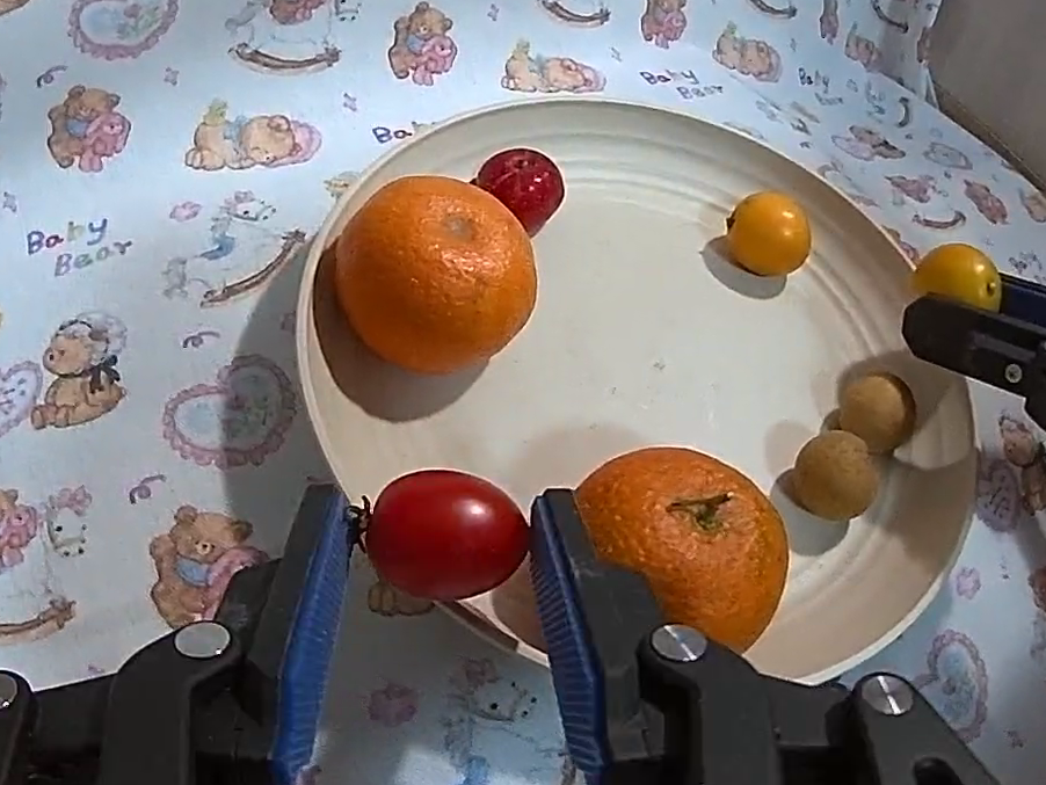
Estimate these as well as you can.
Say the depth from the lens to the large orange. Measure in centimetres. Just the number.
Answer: 16.1
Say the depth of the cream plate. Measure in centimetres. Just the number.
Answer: 23.7
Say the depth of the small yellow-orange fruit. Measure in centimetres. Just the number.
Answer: 20.5
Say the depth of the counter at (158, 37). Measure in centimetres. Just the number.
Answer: 20.8
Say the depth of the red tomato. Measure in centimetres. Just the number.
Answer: 11.4
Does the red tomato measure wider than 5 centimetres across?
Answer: Nope.
